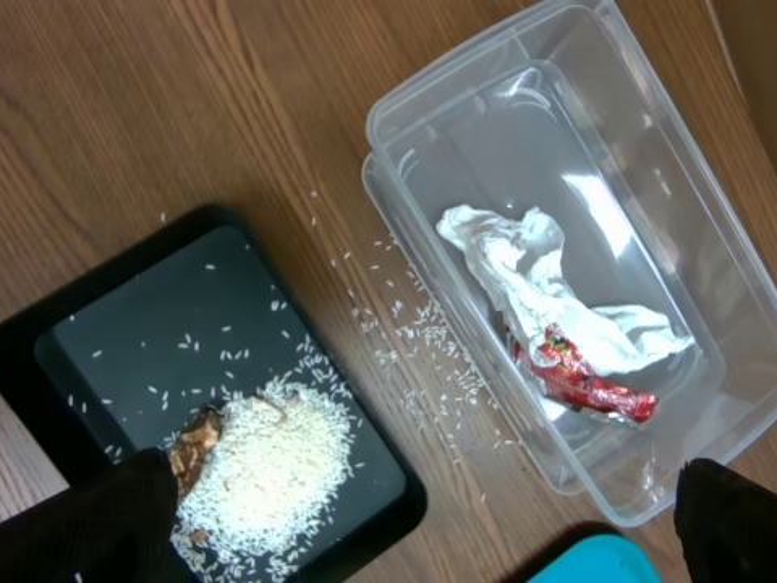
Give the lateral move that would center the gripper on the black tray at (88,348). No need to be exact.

left 0.24m

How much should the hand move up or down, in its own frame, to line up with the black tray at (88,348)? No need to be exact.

down 0.13m

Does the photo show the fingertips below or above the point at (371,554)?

above

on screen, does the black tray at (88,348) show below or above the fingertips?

above

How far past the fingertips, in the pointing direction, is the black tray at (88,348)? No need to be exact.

0.24m

